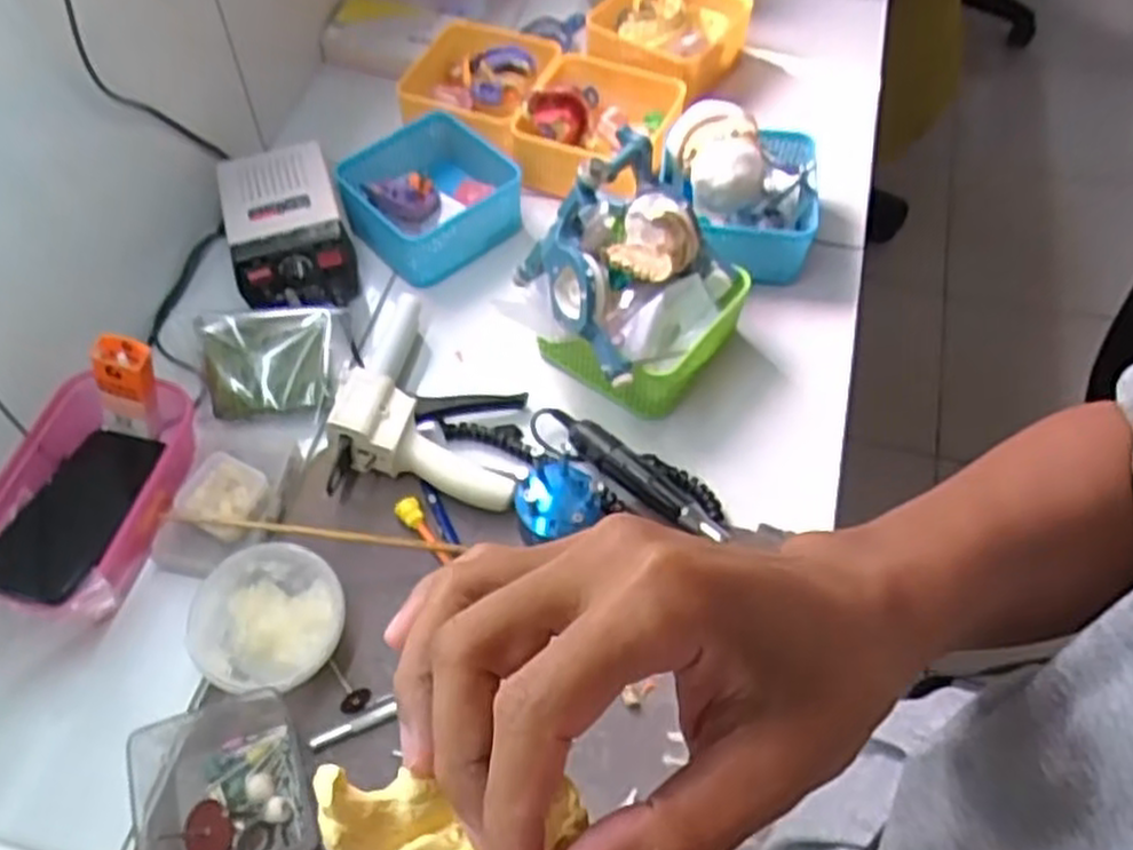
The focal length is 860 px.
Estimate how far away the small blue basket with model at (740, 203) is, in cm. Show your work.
Edges: (737, 105), (737, 267)
Actual size ≈ 14.1 cm
Apparent size = 267 − 105 = 162 px
Depth = focal length × actual size / apparent size = 860 × 14.1 / 162 = 74.9 cm
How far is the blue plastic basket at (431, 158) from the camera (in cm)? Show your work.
Edges: (361, 240), (503, 153)
Actual size ≈ 15.7 cm
Apparent size = √((503 − 361)² + (240 − 153)²) = 167 px
Depth = focal length × actual size / apparent size = 860 × 15.7 / 167 = 80.9 cm
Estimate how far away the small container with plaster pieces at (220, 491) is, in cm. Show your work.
Edges: (188, 478), (262, 517)
Actual size ≈ 6.1 cm
Apparent size = √((262 − 188)² + (517 − 478)²) = 84 px
Depth = focal length × actual size / apparent size = 860 × 6.1 / 84 = 62.5 cm
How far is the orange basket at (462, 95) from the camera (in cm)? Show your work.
Edges: (402, 119), (560, 48)
Actual size ≈ 17.7 cm
Apparent size = √((560 − 402)² + (119 − 48)²) = 173 px
Depth = focal length × actual size / apparent size = 860 × 17.7 / 173 = 88.0 cm
